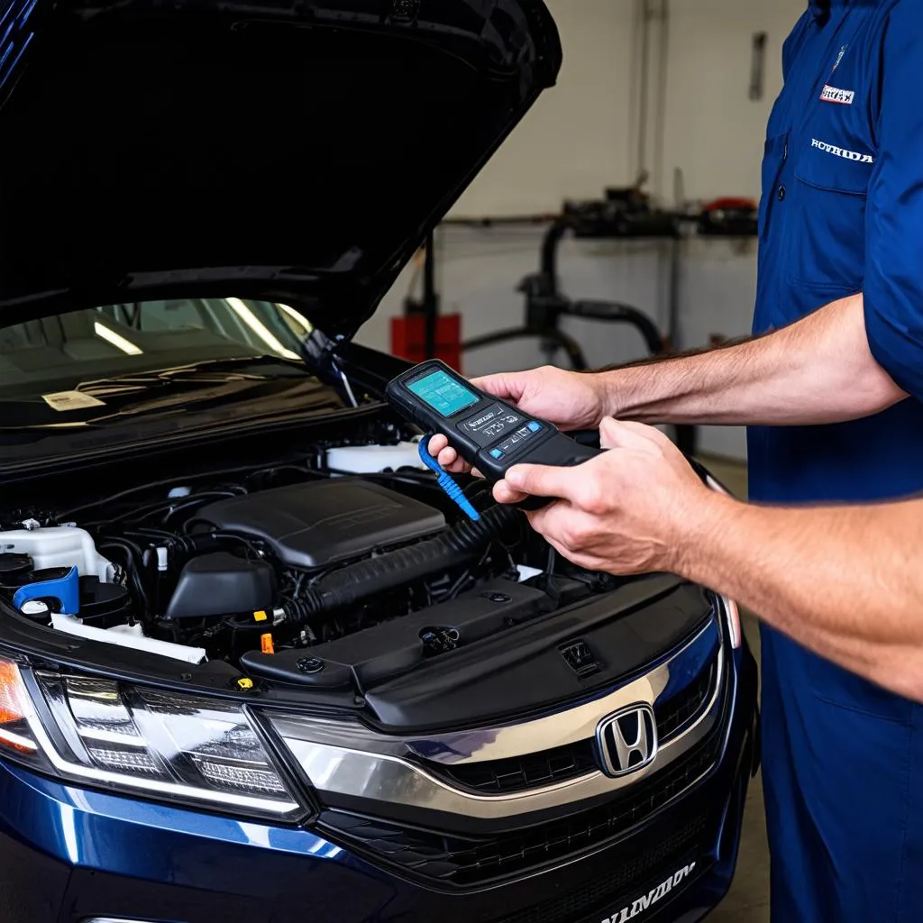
the chrome grille trim distance from lens ... 7.7 ft
the spot at pixel <423, 44> range from camera ... 9.5 ft
range to the black engine cover ... 9.5 ft
camera range to the air intake hose at <402, 564> ... 9.2 ft
depth reading for the spot at pixel <891, 722> ... 8.0 ft
measured depth of the spot at pixel <213, 122> ... 9.5 ft
depth of the spot at pixel <324, 423> ... 10.8 ft
